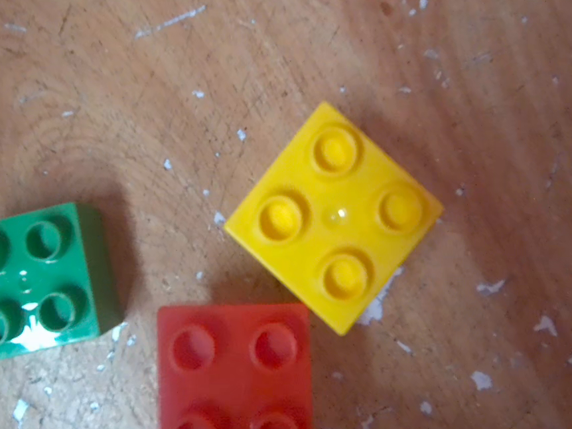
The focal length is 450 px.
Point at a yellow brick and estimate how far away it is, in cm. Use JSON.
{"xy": [338, 214], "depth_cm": 9.4}
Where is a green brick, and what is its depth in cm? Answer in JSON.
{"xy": [36, 280], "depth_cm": 10.6}
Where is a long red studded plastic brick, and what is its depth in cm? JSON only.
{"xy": [235, 388], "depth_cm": 8.5}
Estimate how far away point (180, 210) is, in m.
0.124
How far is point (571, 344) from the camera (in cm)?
12.2
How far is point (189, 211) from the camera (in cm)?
12.4
